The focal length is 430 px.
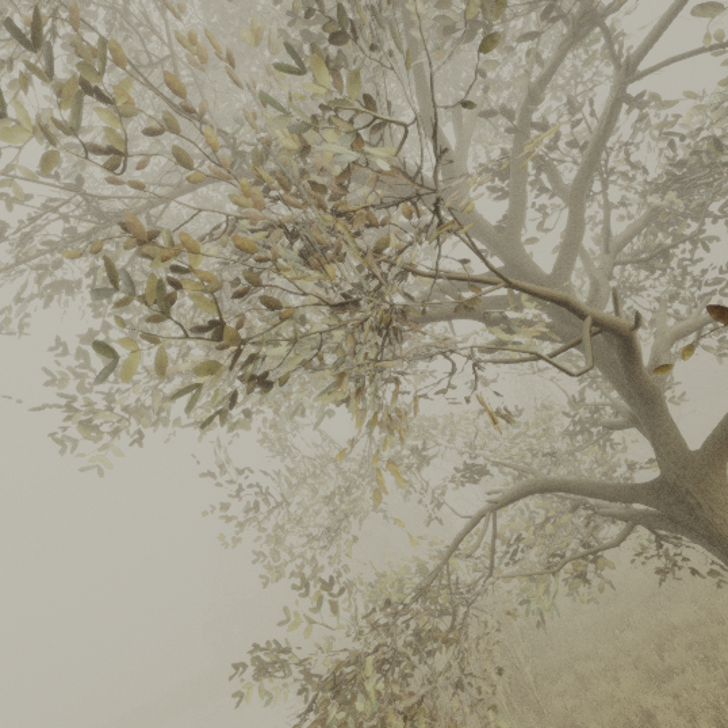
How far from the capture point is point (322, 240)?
8.93ft

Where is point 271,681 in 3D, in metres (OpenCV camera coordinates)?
(-1.40, 4.68, 6.54)

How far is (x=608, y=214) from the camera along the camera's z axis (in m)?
6.70

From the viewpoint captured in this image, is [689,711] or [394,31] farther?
[689,711]

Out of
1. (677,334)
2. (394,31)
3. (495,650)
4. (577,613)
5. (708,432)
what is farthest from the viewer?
(708,432)

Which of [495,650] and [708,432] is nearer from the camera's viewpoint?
[495,650]

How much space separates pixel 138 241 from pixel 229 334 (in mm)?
809

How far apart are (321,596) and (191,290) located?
16.9 feet

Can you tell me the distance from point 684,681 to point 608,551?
36.7ft

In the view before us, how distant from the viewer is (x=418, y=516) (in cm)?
3044

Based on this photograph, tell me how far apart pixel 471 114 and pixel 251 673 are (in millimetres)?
31366

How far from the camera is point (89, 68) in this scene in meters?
2.34

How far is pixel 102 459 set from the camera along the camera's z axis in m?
4.24

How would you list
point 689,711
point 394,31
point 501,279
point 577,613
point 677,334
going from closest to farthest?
point 394,31 → point 501,279 → point 677,334 → point 689,711 → point 577,613

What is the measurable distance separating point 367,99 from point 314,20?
3.32 metres

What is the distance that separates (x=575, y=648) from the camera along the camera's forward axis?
1127 cm

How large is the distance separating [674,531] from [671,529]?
3 centimetres

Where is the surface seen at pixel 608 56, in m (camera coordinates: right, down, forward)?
(3.32, -4.22, 5.94)

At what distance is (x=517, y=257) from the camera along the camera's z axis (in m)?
6.28

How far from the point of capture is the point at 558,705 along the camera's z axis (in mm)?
9171

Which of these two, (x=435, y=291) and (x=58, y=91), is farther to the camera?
(x=435, y=291)

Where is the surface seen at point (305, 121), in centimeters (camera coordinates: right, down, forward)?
(-33, -136, 235)

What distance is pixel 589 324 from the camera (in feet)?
13.2
